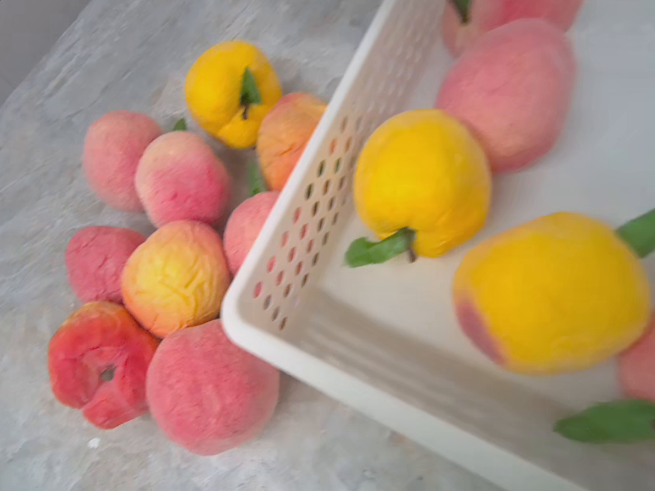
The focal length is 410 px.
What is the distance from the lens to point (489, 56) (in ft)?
0.821

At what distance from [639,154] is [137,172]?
31.0 cm

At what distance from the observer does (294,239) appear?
23.2 centimetres

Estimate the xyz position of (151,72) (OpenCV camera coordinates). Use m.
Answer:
(-0.197, -0.176, 0.438)

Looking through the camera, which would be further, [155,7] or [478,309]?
[155,7]

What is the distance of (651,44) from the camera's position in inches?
12.63

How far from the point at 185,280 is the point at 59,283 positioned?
0.181 m

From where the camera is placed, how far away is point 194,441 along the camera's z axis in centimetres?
19.2

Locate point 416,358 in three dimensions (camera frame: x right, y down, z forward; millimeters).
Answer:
(49, 63, 248)

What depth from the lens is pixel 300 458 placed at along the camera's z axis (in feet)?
0.751

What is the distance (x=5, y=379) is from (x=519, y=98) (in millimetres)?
405

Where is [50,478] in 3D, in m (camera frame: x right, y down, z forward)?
(-0.197, 0.155, 0.241)

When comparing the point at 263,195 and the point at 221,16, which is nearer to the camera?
the point at 263,195

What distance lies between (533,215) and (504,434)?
0.405 feet

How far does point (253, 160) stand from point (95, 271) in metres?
0.152

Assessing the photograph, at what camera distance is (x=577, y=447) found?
21.7cm

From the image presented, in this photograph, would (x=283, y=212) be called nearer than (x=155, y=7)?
Yes

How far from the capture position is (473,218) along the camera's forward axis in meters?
0.239

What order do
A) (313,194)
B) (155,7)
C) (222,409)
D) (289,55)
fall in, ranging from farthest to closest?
(155,7)
(289,55)
(313,194)
(222,409)

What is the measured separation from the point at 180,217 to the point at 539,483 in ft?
0.767

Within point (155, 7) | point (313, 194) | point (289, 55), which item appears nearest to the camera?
point (313, 194)

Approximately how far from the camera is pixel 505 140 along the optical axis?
9.90 inches

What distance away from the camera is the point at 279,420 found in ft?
0.788
